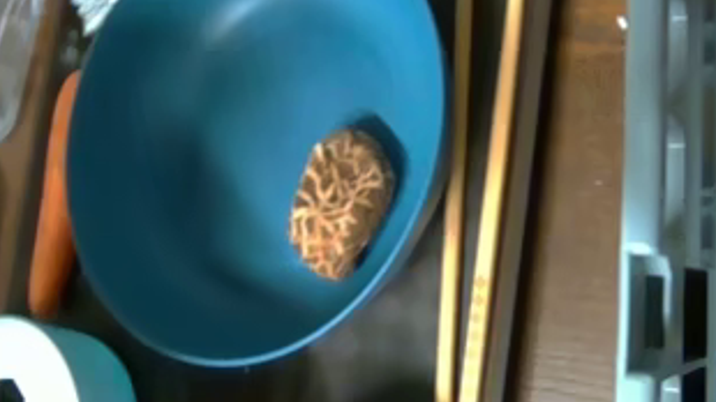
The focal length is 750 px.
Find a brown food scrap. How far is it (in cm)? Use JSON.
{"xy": [347, 185], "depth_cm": 31.6}
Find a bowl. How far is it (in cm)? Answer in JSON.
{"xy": [266, 47], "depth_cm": 37.5}
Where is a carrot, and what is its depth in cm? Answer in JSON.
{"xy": [45, 259], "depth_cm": 40.5}
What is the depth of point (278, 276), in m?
0.353
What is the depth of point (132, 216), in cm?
37.1
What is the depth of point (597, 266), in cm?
29.3
